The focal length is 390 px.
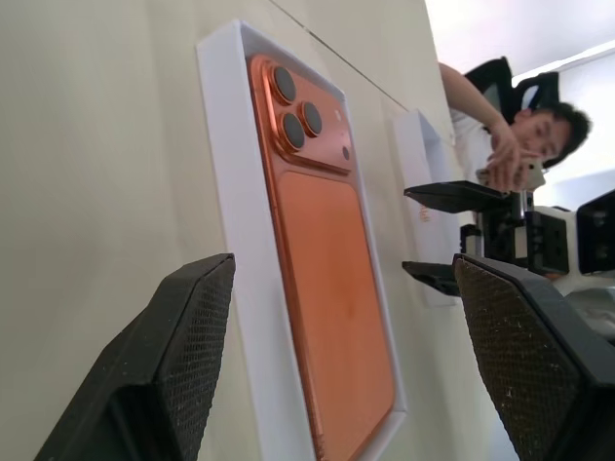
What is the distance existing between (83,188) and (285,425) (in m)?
0.101

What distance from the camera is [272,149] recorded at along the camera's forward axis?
0.154 meters

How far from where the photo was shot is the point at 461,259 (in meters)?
0.101

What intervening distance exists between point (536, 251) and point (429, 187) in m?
0.076

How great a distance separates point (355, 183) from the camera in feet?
0.740

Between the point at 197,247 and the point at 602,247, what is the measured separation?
22.1cm

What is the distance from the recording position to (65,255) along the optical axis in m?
0.097

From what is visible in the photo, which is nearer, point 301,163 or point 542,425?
point 542,425

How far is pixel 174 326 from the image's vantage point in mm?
66

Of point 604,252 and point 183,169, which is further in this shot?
point 604,252

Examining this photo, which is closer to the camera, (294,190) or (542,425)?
(542,425)

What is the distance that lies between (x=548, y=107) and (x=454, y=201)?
1155 millimetres

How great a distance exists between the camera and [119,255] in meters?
0.110

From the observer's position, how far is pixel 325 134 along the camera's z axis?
0.197 m

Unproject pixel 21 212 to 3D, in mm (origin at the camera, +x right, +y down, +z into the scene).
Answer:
(-68, -4, 91)

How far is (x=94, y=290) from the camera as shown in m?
0.100

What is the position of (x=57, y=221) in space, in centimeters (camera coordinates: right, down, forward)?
(-6.4, -0.2, 9.7)
